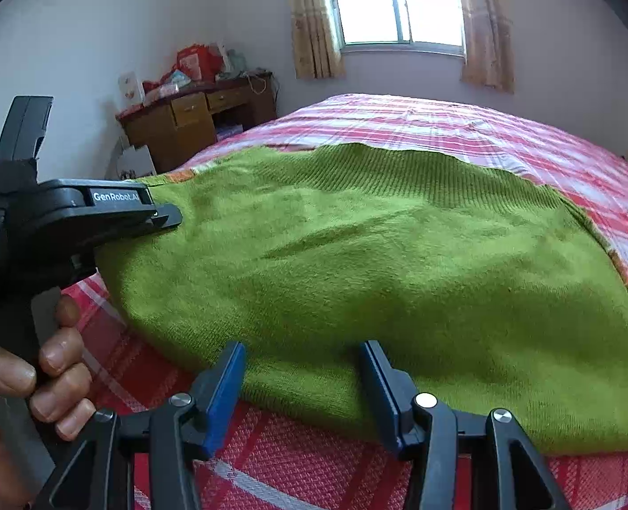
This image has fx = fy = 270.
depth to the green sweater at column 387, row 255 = 148 millimetres
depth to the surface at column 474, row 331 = 110 millimetres
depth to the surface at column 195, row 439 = 59 millimetres
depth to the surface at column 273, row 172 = 275 millimetres
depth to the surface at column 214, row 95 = 1493 millimetres
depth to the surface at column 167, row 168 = 1479 millimetres
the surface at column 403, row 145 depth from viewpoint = 376 millimetres
